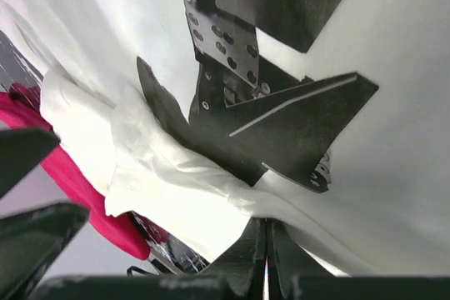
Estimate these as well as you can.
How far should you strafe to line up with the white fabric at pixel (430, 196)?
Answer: Right 0.042 meters
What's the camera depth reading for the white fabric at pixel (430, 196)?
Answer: 0.082 meters
